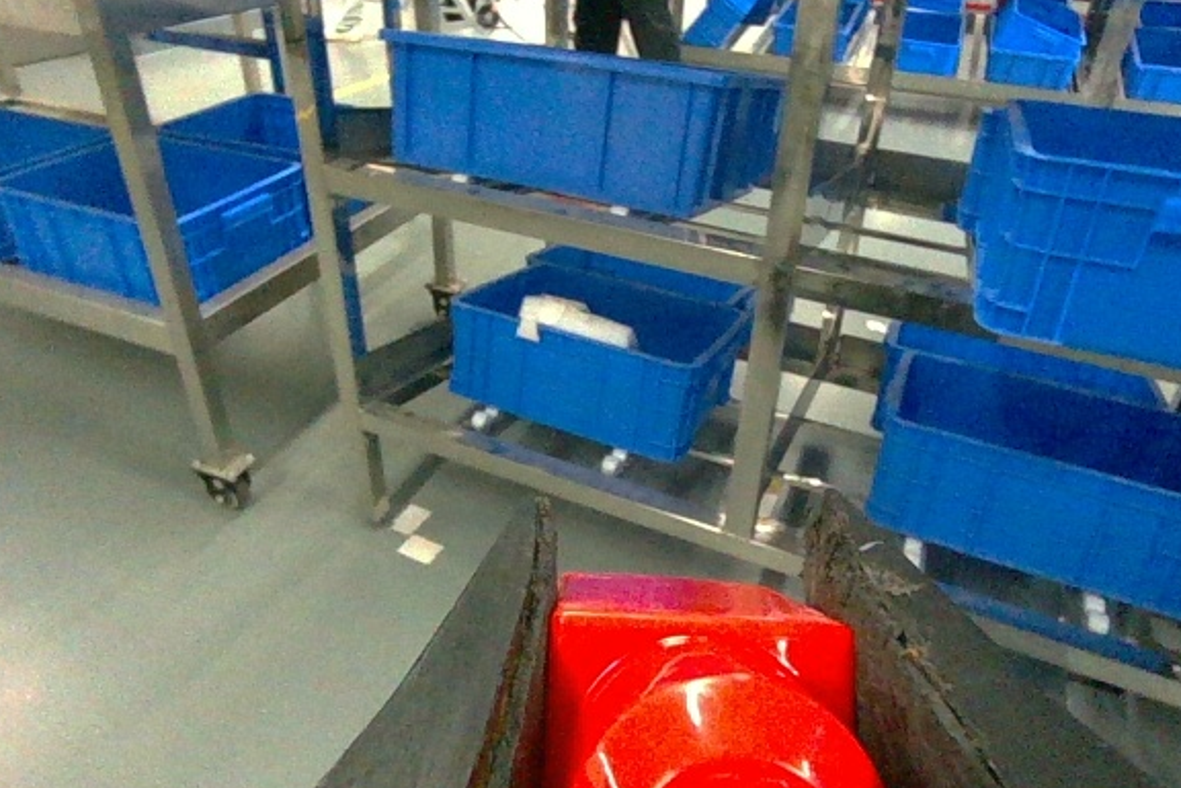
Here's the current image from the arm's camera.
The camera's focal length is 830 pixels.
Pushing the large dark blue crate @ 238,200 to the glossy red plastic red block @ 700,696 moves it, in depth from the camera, closer
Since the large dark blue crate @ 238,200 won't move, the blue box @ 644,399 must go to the left in the image to meet it.
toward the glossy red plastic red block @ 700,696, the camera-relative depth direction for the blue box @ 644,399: closer
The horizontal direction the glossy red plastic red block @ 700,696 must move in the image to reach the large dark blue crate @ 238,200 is left.
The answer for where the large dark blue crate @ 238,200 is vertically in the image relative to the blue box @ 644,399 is up.
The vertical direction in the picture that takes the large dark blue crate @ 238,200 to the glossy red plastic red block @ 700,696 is down.
